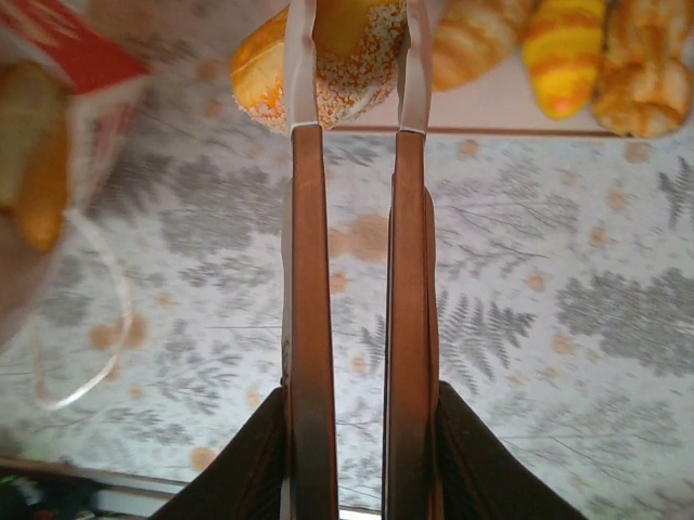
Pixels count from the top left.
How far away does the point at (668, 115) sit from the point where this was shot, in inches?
12.8 inches

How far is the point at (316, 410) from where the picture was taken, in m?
0.077 meters

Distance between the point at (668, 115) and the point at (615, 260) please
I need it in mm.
119 millimeters

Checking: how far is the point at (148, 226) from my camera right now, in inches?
17.7 inches

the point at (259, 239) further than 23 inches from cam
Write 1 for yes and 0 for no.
0

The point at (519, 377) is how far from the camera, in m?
0.374 meters

